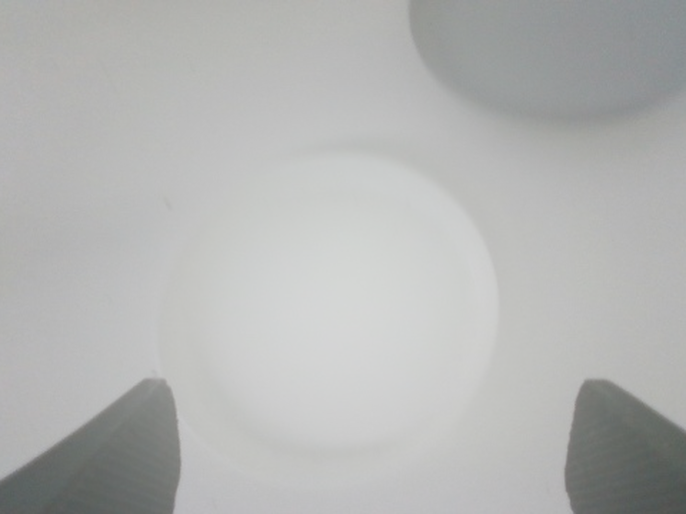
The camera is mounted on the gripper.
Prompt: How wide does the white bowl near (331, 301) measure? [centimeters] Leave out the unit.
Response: 18.3

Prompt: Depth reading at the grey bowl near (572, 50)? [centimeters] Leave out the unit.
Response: 38.3

